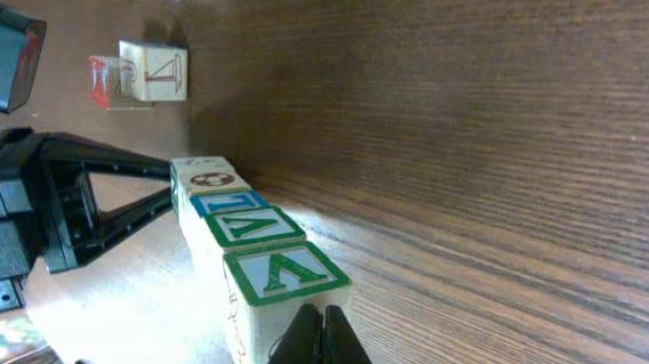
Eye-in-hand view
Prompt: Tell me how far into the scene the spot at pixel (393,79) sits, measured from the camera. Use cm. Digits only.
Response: 14.5

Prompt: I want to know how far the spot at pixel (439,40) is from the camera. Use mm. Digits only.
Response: 132

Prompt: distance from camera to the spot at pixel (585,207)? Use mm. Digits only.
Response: 113

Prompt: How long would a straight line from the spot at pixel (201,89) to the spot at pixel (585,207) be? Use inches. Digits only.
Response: 7.9

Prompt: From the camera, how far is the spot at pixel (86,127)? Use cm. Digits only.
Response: 35.9

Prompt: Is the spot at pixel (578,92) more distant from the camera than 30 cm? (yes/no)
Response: No.

